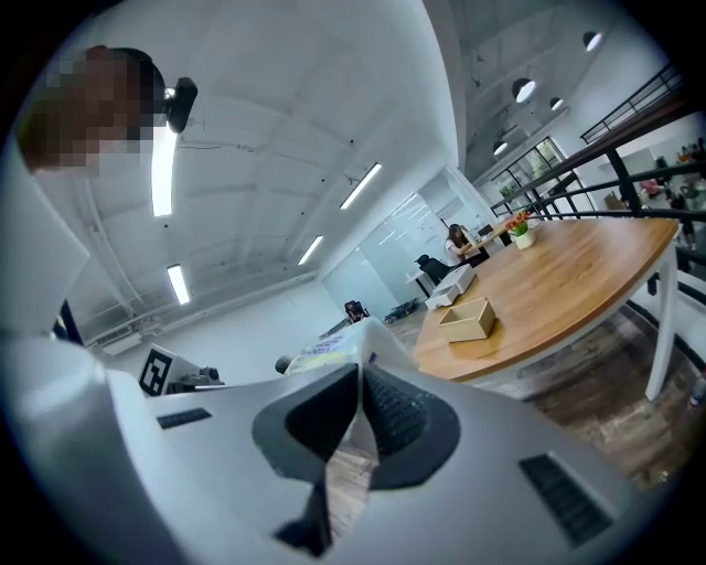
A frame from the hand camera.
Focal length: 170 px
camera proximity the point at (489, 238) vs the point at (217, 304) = the point at (489, 238)
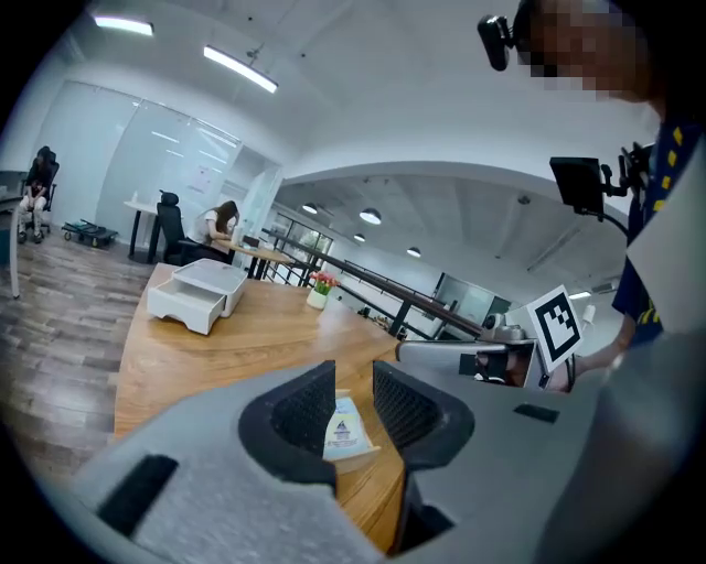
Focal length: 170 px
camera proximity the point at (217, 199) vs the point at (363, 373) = the point at (363, 373)
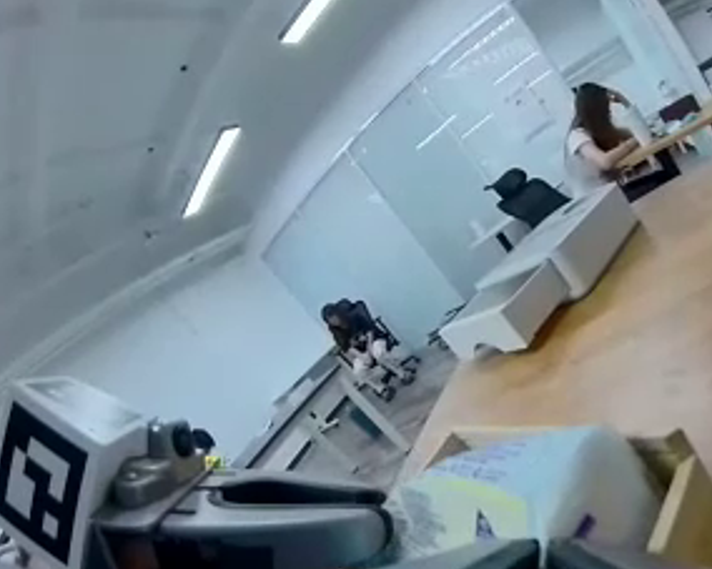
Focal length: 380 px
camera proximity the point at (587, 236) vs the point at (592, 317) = the point at (592, 317)
